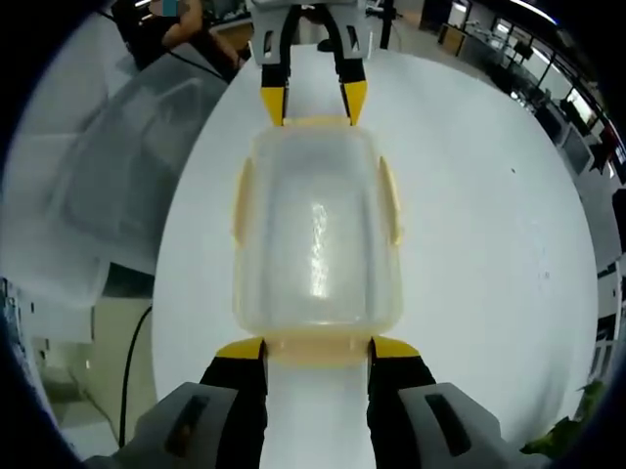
### closest to cam between the surface at (303, 80) and the surface at (434, 131)?
surface at (434, 131)

### Tell me how far into the scene the surface at (481, 156) sits, measured from the camera. Report lengths in mm. Just the number.
257

### Hey, which is nearer the camera, the surface at (475, 205) or the surface at (443, 333)?
surface at (443, 333)

